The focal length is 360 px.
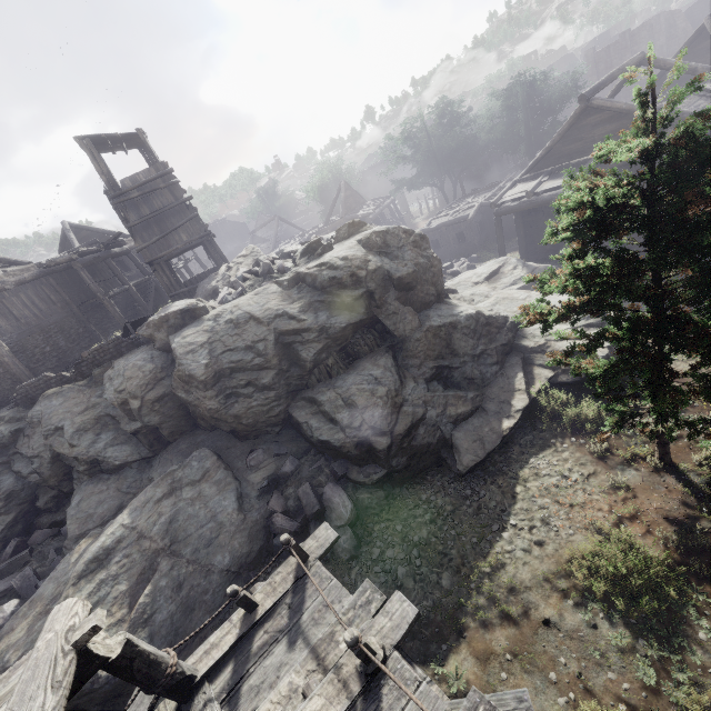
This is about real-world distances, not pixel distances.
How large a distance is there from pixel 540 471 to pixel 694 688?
181 inches

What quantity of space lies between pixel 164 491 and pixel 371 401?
6.61 m

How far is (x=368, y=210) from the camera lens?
119ft

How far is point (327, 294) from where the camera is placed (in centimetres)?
1245

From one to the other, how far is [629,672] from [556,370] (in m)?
7.87

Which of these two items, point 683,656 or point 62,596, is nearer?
point 683,656

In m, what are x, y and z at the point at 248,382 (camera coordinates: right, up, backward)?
(-3.53, -0.90, -11.70)

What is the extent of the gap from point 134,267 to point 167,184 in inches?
462

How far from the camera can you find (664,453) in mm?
8352

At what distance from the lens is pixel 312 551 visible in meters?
6.91

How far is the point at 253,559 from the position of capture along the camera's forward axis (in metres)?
10.2

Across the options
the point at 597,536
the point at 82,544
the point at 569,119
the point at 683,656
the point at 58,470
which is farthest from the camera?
the point at 569,119

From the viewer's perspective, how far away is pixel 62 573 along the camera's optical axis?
351 inches

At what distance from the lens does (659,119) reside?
596 cm

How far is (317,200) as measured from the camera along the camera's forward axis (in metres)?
49.9

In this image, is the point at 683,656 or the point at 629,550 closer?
the point at 683,656

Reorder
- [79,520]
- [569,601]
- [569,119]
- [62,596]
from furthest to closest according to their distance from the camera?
1. [569,119]
2. [79,520]
3. [62,596]
4. [569,601]

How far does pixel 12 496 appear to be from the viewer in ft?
47.1

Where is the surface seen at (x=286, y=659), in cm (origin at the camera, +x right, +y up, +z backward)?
(-109, -475, -556)

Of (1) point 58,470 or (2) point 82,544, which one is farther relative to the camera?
(1) point 58,470

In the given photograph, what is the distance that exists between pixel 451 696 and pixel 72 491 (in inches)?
623

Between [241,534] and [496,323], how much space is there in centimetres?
1083

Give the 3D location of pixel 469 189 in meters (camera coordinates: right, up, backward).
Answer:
(16.06, 23.42, -50.12)
